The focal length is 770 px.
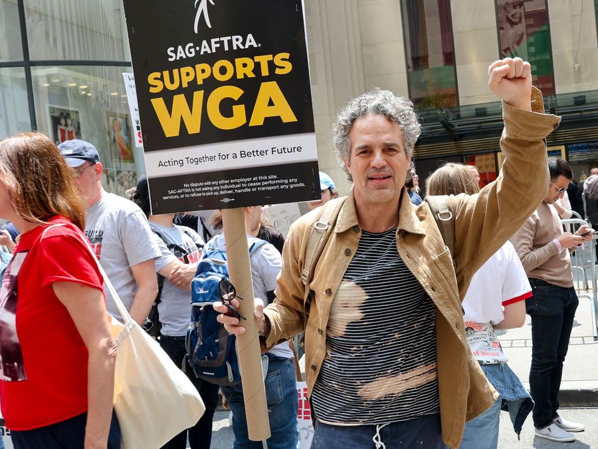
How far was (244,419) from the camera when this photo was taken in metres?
4.49

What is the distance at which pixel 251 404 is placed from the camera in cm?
280

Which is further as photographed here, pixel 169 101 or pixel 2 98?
pixel 2 98

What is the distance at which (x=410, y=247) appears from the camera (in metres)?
2.72

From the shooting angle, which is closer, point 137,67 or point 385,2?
point 137,67

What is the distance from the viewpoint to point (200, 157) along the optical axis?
2870 mm

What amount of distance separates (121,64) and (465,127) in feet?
39.1

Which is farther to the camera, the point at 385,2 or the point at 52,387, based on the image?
the point at 385,2

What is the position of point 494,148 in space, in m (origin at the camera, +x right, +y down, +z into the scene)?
(5.85, -2.26, 22.71)

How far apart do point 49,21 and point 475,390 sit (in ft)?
37.9

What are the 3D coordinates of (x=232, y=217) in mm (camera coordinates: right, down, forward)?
(-244, -27, 2833)

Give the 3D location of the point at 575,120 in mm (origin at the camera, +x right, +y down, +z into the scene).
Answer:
(8006, -3019, 21907)

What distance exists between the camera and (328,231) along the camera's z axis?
290 cm

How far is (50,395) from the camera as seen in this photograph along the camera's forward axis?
2.68m

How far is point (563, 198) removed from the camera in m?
10.9

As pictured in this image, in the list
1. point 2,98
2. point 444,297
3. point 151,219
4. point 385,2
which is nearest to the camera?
point 444,297

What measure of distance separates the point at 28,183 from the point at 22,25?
1057cm

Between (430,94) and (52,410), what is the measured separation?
21036 mm

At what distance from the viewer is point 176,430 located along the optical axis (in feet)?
9.39

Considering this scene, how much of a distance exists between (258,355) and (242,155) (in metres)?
0.73

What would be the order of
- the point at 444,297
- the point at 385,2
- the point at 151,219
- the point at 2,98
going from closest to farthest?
the point at 444,297 → the point at 151,219 → the point at 2,98 → the point at 385,2

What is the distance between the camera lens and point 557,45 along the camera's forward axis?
71.7ft

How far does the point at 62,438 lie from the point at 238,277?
83 cm
